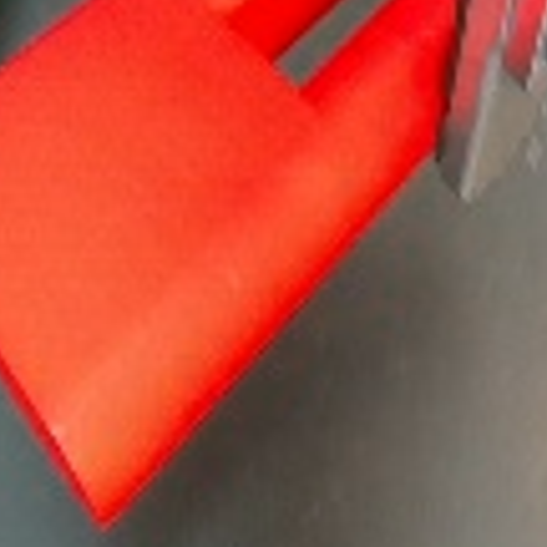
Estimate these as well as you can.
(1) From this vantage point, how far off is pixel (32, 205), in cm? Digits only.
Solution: 11.8
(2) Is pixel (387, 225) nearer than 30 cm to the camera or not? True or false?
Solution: True.
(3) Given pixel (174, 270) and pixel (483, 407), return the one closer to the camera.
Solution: pixel (174, 270)
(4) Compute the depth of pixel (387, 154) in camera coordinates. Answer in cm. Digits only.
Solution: 13.1
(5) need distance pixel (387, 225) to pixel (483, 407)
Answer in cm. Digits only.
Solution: 3.6
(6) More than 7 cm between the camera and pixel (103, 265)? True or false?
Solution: True.
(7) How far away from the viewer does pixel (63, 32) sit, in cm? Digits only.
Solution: 13.3
